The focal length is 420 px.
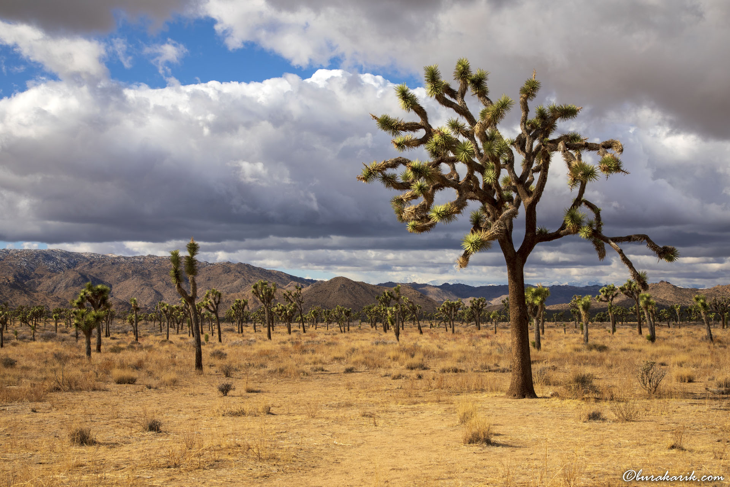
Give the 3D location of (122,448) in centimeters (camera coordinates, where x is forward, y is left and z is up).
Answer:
(880, 505, -425)

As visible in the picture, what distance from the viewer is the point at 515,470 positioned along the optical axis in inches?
263

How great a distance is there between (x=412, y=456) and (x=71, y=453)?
6520 mm

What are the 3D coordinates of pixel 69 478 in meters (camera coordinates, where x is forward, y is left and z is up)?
(6.61, 4.61, -3.67)

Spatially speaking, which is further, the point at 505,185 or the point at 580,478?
the point at 505,185

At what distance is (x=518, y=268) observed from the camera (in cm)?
1383

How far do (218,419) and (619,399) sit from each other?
37.7 ft

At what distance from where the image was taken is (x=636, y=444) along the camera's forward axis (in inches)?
311

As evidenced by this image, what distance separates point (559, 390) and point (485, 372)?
23.7 feet

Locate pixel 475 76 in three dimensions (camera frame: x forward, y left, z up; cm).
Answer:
(1478, -387, 583)

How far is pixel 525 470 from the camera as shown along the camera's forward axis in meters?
6.66

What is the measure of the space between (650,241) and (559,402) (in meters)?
5.70

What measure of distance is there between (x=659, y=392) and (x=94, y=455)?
15.5 metres

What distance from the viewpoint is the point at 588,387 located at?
13.6m

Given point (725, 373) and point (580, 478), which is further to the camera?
point (725, 373)

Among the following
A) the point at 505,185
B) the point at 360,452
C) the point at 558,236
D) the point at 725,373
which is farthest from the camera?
the point at 725,373

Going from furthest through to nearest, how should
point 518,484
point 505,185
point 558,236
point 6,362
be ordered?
point 6,362
point 505,185
point 558,236
point 518,484

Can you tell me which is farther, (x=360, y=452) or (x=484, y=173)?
(x=484, y=173)

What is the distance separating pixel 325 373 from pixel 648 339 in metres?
31.5

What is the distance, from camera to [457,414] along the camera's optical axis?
36.8ft

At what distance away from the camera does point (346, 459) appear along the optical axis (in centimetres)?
794

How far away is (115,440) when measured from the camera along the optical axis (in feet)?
31.1

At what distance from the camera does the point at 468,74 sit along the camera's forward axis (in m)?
14.8
